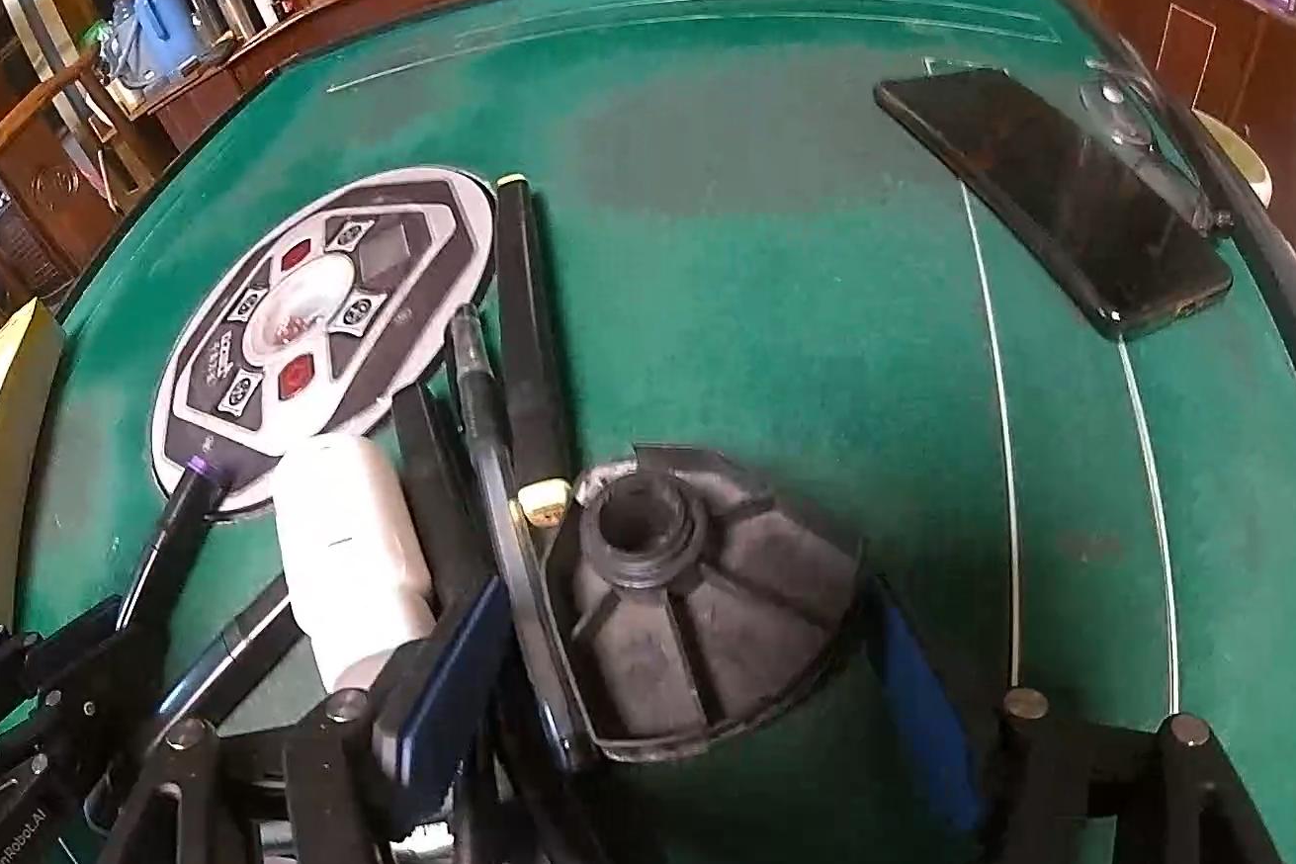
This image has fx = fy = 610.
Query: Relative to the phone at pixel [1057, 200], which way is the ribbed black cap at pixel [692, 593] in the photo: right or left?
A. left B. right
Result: A.
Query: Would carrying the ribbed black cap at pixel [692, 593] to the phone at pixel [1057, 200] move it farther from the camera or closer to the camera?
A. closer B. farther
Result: B.
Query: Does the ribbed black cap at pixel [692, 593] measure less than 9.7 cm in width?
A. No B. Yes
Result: B.
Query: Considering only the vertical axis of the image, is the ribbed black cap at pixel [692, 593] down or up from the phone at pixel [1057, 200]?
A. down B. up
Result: A.
